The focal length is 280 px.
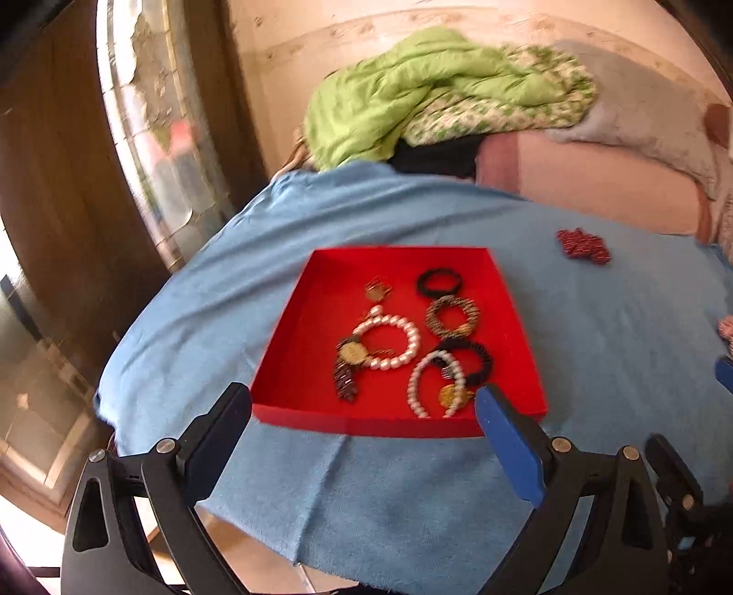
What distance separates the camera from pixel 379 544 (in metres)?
0.144

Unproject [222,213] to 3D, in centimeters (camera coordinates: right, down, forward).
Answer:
(-54.3, -35.3, 94.1)

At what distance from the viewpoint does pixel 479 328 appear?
0.281m

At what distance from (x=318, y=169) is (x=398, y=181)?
0.290 metres

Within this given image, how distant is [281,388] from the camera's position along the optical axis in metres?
0.251

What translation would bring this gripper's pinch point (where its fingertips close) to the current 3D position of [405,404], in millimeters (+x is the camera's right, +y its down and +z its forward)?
(35, 49, 95)

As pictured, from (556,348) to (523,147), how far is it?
1.770ft

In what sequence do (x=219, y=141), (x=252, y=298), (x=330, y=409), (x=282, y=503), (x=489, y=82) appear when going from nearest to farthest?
(x=282, y=503), (x=330, y=409), (x=252, y=298), (x=489, y=82), (x=219, y=141)

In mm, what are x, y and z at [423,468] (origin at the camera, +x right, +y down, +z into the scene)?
(44, 123, 183)

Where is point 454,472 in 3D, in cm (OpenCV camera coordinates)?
(6.8, 12.5, 17.6)

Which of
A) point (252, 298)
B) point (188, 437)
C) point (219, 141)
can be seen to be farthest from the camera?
point (219, 141)

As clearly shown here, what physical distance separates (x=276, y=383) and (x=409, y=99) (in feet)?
2.353

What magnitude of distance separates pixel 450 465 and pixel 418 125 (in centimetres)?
73.3

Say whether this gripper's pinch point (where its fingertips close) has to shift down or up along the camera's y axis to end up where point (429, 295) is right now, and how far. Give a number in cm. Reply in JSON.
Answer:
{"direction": "up", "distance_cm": 4.6}

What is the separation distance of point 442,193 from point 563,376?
18.59 inches

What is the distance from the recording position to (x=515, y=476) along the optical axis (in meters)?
0.068

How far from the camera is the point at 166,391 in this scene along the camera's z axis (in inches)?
10.27

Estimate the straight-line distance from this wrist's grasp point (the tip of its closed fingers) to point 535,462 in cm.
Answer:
8.7

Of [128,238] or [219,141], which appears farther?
[219,141]

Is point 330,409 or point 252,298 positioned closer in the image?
point 330,409

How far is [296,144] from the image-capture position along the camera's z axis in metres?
0.737

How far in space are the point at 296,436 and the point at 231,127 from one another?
3.692 feet

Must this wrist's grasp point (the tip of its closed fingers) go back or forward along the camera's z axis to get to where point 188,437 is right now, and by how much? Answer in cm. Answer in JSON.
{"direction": "back", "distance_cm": 6.2}

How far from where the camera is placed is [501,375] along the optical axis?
234 mm

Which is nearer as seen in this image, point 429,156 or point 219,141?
point 429,156

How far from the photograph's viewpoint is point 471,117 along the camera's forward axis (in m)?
0.532

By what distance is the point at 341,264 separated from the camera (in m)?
0.382
